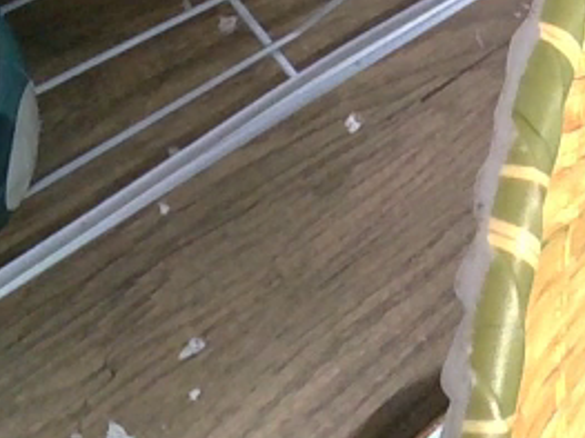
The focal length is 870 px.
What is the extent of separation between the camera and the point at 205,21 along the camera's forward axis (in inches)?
14.59

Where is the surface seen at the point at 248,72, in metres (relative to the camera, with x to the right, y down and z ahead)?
(-0.017, -0.061, 0.369)

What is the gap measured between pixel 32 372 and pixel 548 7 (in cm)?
26.2

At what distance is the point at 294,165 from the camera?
0.364 metres

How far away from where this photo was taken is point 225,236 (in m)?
0.346

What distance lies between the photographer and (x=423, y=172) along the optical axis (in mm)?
382

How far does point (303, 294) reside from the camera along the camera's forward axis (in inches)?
13.71

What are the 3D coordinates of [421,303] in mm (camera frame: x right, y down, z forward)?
(54, 35, 363)

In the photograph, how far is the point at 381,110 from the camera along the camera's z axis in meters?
0.385

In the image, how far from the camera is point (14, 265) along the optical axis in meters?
0.319

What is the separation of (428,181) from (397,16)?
0.264ft

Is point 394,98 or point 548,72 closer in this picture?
point 548,72

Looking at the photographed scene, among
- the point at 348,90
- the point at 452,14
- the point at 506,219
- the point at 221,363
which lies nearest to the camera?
the point at 506,219

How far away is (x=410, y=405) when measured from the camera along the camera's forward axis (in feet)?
1.141

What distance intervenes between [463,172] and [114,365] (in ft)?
0.556

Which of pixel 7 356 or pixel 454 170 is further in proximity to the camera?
pixel 454 170

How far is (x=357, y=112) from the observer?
1.249ft

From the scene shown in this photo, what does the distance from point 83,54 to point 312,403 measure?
15.9 centimetres

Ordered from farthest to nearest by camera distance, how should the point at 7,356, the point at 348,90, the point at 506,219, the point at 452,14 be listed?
the point at 452,14
the point at 348,90
the point at 7,356
the point at 506,219

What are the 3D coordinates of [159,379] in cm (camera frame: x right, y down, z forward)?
(-4.5, 5.6, 32.3)

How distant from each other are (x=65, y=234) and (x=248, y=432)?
9.6cm

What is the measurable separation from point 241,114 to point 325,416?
0.125 metres

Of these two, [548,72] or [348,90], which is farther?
[348,90]
